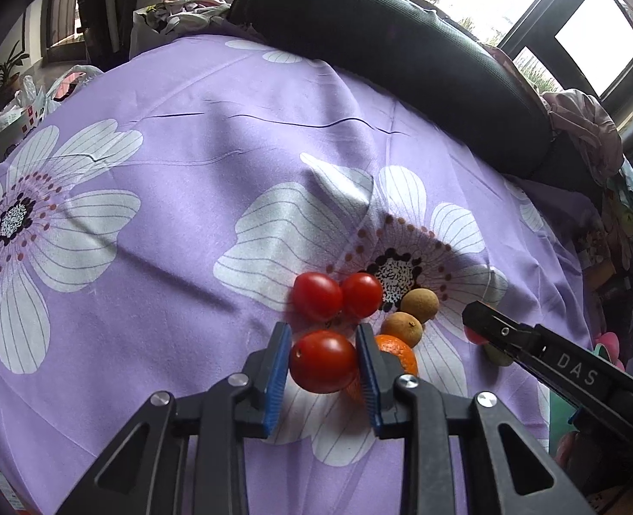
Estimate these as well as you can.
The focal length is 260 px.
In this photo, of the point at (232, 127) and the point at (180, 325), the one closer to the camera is the point at (180, 325).
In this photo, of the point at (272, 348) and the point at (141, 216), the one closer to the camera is the point at (272, 348).
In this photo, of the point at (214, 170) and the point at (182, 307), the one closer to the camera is the point at (182, 307).
